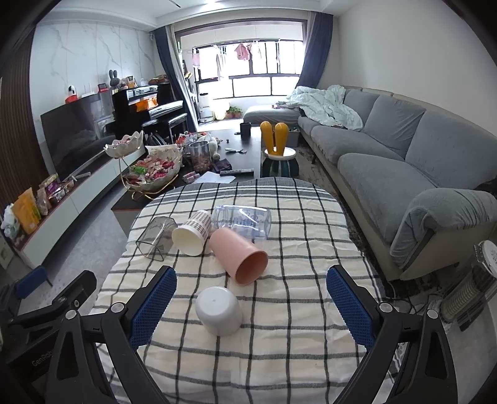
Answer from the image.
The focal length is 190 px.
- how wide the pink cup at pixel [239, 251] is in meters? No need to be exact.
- about 0.06 metres
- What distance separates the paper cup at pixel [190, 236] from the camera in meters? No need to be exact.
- about 0.36 metres
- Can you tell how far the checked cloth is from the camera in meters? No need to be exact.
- about 0.23 metres
